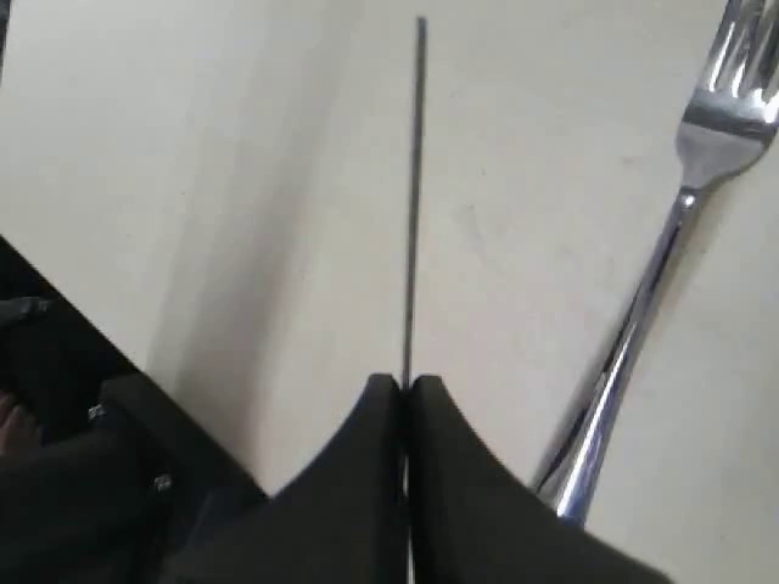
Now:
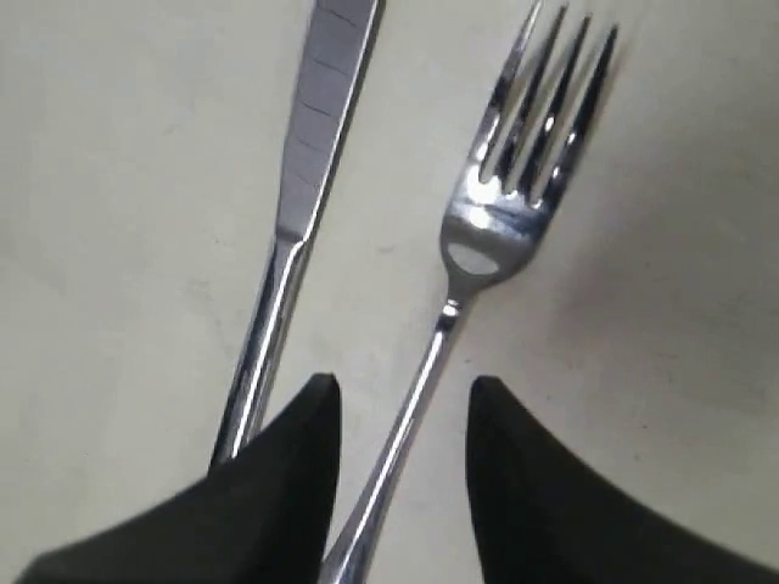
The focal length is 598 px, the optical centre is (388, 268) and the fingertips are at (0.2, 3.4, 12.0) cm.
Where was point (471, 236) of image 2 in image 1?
[707, 137]
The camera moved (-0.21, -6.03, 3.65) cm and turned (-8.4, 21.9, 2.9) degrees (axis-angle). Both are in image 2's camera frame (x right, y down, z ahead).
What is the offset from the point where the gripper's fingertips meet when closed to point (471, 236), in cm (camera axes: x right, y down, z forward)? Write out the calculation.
Same point in image 1: (707, 137)
Lens distortion: small
Corrected for the turn = (707, 137) rotated by (8.4, -21.9, -2.9) degrees = (451, 52)
Parallax in y = 52 - 236 = -184 px
Pixels from centre = 52 - 268 = -216 px
Depth = (focal length * move down - pixels from centre * move ahead) / parallax = (598 * (-6.03) - (-216) * 3.65) / (-184) = (-3605.94 - (-788.4)) / (-184) = -2817.54 / (-184) = 15.3 cm
Right of the camera = (x - centre x) * depth / focal length = (471 - 388) * 15.3 / 598 = 2.1 cm
Down from the camera = (y - centre y) * depth / focal length = (236 - 268) * 15.3 / 598 = -0.8 cm
From the fingertips = (right, down, depth) - fingertips = (2.1, -0.8, 15.3) - (0.2, 3.4, 12.0) = (1.9, -4.2, 3.3) cm
Between the fingers? no
